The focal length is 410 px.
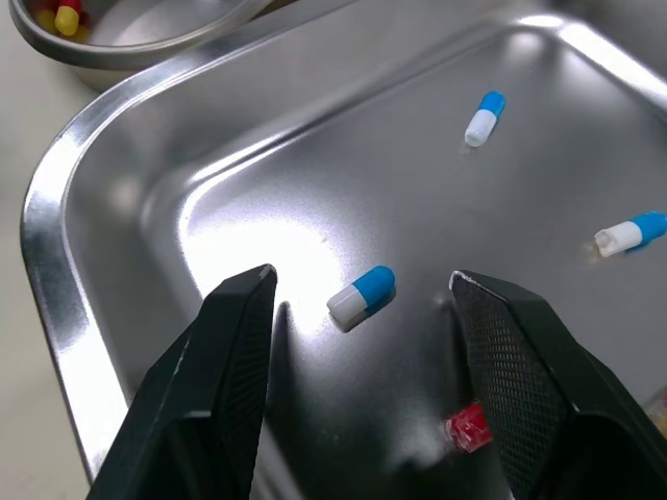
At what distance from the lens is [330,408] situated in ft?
0.330

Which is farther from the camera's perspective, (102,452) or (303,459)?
(303,459)

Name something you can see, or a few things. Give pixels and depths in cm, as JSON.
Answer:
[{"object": "blue-white capsule", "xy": [362, 296], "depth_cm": 10.9}]

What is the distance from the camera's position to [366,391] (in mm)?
103

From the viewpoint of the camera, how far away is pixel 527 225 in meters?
0.124

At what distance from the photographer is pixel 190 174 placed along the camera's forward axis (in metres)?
0.126

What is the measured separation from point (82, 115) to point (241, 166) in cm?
4.6

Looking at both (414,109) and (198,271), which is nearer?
(198,271)

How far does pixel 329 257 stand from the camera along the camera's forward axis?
0.390 feet

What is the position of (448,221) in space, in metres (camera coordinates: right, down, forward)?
(0.035, -0.010, 0.124)

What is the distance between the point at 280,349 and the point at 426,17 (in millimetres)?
124

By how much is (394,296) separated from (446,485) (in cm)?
4.8

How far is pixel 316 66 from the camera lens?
13.3cm

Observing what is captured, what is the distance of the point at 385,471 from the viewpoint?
3.72 inches

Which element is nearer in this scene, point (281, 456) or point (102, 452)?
point (102, 452)

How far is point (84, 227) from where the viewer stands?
0.104 meters

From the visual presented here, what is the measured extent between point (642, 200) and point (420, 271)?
3.08 inches

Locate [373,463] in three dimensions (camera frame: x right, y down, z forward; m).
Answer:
(0.010, 0.050, 0.095)
